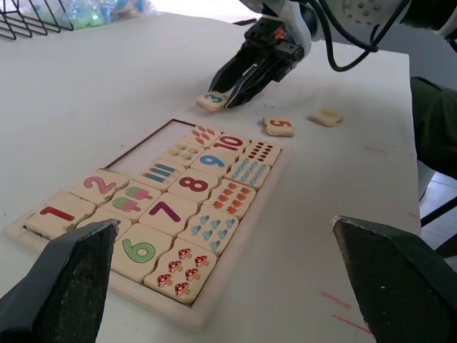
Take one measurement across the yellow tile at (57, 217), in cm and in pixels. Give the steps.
True span: about 3.5 cm
Edges: (37, 233), (81, 199)
Apparent span = sqrt((81 - 37)^2 + (233 - 199)^2) = 56 px
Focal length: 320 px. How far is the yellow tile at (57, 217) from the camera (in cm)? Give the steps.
Depth = focal length * true span / apparent span = 320 * 3.5 / 56 = 20.0 cm
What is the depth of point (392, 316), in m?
0.073
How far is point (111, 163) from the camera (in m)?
0.251
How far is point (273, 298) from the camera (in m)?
0.167
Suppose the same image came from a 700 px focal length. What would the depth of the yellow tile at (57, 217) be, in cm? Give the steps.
Depth = focal length * true span / apparent span = 700 * 3.5 / 56 = 43.8 cm
